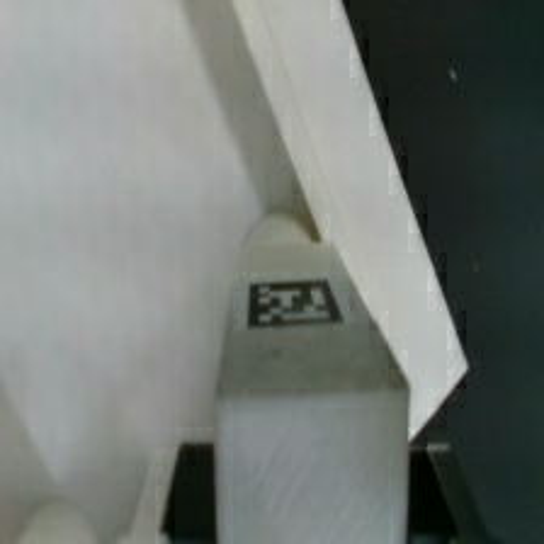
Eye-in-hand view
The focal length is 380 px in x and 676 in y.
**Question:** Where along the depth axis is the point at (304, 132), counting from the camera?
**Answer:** ~12.1 centimeters.

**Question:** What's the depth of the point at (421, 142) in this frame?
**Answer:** ~15.1 centimeters.

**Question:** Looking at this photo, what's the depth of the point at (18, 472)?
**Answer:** ~16.1 centimeters.

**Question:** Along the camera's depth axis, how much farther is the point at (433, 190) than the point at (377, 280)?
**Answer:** ~2.7 centimeters.

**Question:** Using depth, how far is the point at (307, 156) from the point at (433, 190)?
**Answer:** ~6.2 centimeters.

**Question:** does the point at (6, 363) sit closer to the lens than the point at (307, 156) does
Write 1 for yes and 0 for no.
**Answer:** 0

